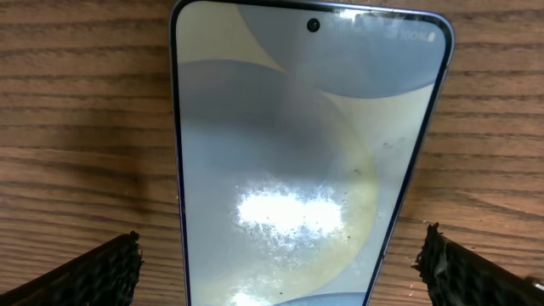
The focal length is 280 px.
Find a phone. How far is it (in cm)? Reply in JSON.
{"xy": [308, 77], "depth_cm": 8.0}
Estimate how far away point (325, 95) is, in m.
0.082
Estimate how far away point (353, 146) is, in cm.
8.8
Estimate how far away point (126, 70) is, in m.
0.085
